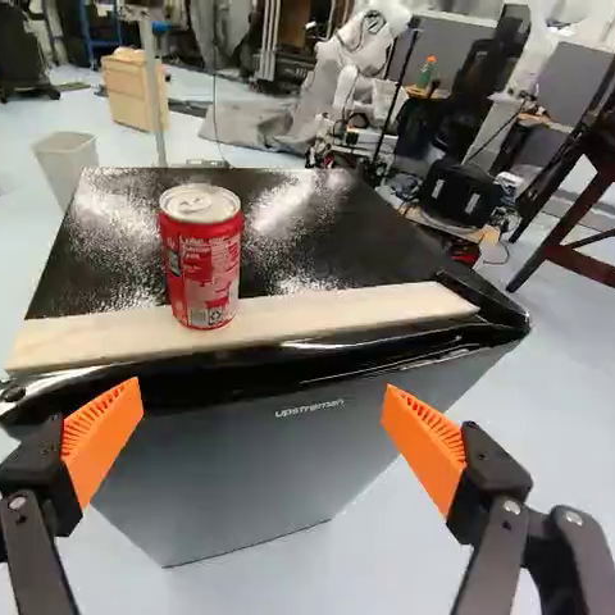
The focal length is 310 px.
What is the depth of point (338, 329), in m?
0.29
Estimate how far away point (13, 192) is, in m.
2.07
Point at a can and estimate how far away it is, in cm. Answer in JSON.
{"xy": [200, 214], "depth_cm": 19.9}
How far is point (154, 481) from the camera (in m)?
0.34
